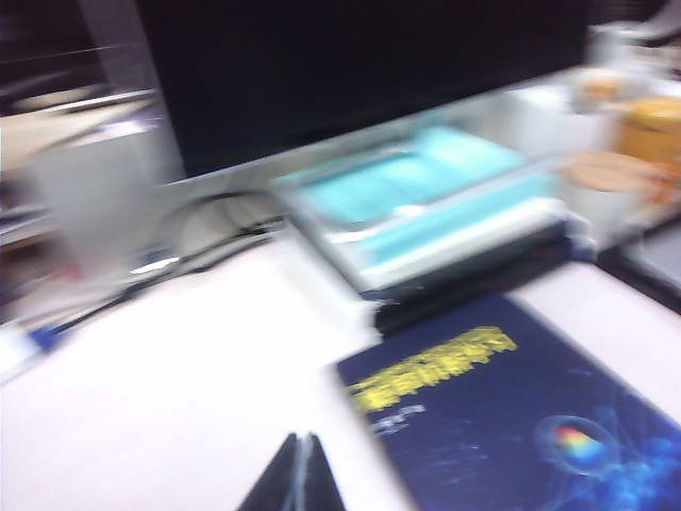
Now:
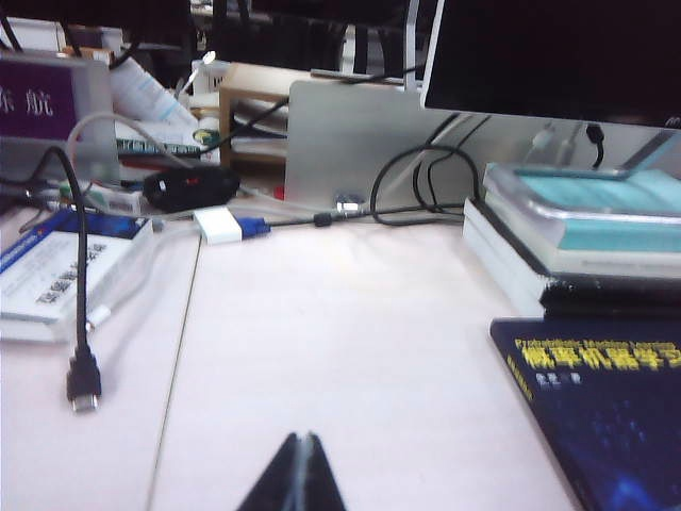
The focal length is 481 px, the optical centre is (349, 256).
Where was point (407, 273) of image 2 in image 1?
[239, 329]
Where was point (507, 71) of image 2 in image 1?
[257, 112]
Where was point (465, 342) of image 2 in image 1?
[314, 399]
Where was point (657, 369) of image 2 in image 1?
[487, 360]
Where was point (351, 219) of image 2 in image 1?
[162, 278]
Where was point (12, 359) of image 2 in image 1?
out of view
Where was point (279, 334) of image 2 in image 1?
[109, 488]
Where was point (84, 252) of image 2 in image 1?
out of view
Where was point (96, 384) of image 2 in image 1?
out of view
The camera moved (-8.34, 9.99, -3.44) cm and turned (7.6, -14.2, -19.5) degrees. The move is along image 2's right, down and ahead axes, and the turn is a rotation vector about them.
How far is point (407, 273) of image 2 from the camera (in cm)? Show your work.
In image 1: (239, 329)
Lens distortion: small
Without the rotation = (239, 329) rotated by (-7.6, 14.2, 19.5) degrees = (328, 371)
Parallax in y = 371 − 273 = 98 px
Pixels from centre = 371 − 256 = 115 px
Depth = (focal length × move down − pixels from centre × move ahead) / parallax = (481 × 9.99 − 115 × (-3.44)) / 98 = (4805.19 − (-395.6)) / 98 = 5200.79 / 98 = 53.1 cm
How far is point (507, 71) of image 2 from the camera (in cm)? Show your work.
In image 1: (257, 112)
Lens distortion: small
Without the rotation = (257, 112) rotated by (-7.6, 14.2, 19.5) degrees = (417, 177)
Parallax in y = 177 − 71 = 106 px
Pixels from centre = 177 − 256 = -79 px
Depth = (focal length × move down − pixels from centre × move ahead) / parallax = (481 × 9.99 − (-79) × (-3.44)) / 106 = (4805.19 − 271.76) / 106 = 4533.43 / 106 = 42.8 cm
